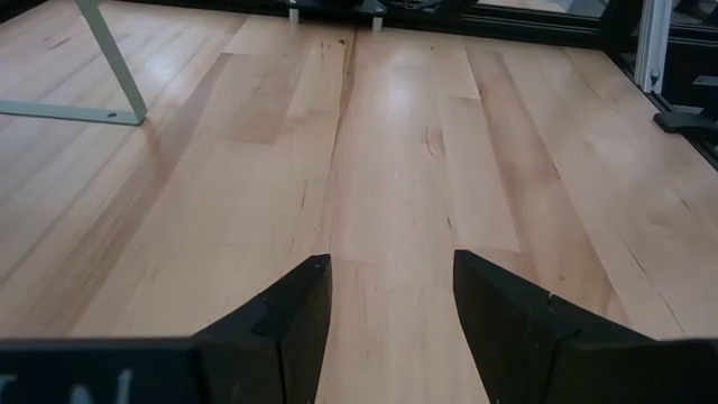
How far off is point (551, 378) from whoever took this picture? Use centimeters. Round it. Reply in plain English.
Approximately 6 centimetres.
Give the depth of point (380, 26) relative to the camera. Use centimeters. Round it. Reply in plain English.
Depth: 46 centimetres.
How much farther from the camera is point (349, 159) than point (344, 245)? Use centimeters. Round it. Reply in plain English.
Point (349, 159) is 6 centimetres farther back.
